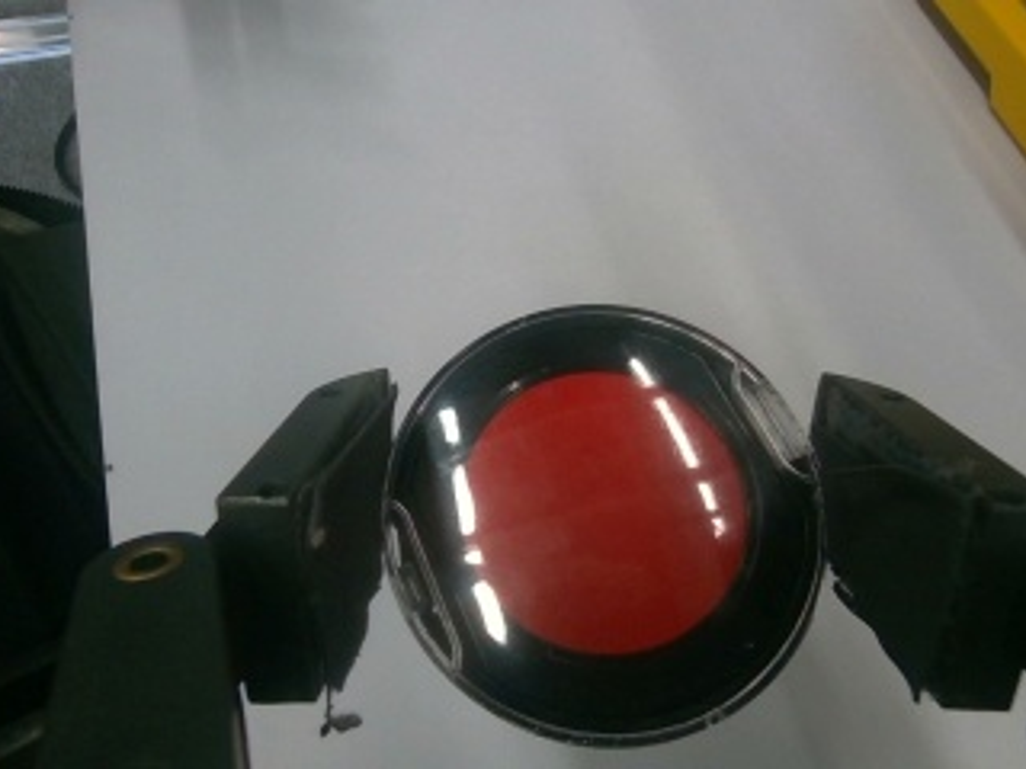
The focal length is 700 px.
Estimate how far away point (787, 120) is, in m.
0.27
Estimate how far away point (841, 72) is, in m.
0.28
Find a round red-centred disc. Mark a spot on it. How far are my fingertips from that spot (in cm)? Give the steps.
Where the fingertips would meet: at (586, 424), depth ≈ 11.2 cm
Round red-centred disc: at (610, 504), depth ≈ 8.3 cm
Ahead = object depth - fingertip depth = 8.3 - 11.2 = -2.9 cm
Right of the fingertips ≈ 0.1 cm
Down from the fingertips ≈ 0.8 cm
Straight-line distance = sqrt(ahead^2 + right^2 + down^2) = sqrt((-2.9)^2 + 0.1^2 + 0.8^2) = 3.0 cm
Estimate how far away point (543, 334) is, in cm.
9.0
